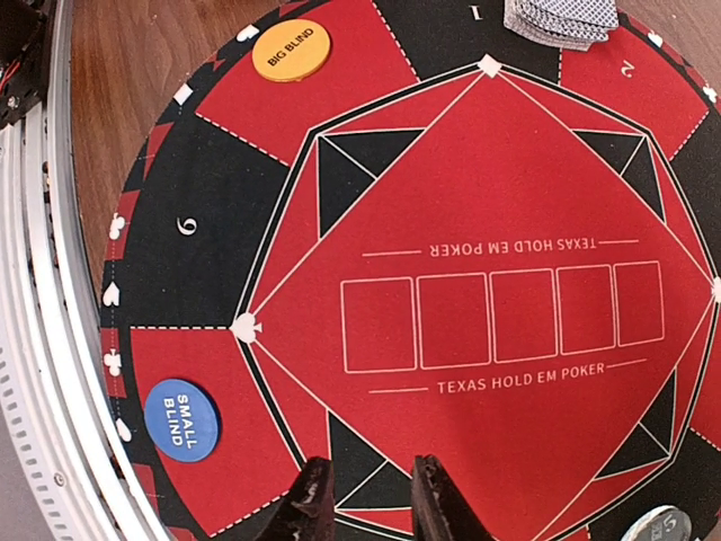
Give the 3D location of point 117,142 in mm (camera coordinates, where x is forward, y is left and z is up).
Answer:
(214, 168, 85)

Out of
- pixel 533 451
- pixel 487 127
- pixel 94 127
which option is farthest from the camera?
pixel 94 127

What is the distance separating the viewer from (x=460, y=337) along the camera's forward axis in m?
0.183

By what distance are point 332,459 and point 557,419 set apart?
11.9cm

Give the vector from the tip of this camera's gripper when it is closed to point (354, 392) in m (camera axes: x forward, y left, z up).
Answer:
(0.091, 0.007, -0.007)

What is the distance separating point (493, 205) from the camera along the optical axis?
189mm

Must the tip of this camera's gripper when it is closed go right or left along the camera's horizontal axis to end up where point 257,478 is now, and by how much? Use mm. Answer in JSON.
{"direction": "left", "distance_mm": 60}

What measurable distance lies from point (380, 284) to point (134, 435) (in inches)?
6.85

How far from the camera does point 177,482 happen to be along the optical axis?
183mm

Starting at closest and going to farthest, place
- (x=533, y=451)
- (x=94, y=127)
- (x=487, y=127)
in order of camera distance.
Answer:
(x=533, y=451), (x=487, y=127), (x=94, y=127)

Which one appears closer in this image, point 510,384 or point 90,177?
point 510,384

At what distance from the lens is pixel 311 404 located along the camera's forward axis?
0.184 m

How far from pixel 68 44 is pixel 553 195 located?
1.356 feet

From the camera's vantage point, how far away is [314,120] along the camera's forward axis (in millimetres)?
202

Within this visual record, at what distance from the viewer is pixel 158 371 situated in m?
0.191

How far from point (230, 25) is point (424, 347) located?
0.244m

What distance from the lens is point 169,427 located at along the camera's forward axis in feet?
0.605

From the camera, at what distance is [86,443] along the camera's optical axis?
0.191m

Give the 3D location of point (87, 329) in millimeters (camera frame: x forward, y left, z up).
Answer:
(203, 181, -41)

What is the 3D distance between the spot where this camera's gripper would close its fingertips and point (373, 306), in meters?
0.102

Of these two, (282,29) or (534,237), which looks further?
(282,29)

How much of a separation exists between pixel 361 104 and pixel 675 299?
218 millimetres

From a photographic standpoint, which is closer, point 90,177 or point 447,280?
point 447,280

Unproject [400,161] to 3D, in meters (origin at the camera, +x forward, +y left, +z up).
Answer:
(0.196, -0.019, 0.055)

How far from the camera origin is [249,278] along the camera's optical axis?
0.194m

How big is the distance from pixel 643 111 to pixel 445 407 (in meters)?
0.223

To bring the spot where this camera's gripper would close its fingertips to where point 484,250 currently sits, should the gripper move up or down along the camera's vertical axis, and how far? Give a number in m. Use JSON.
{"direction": "up", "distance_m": 0.063}
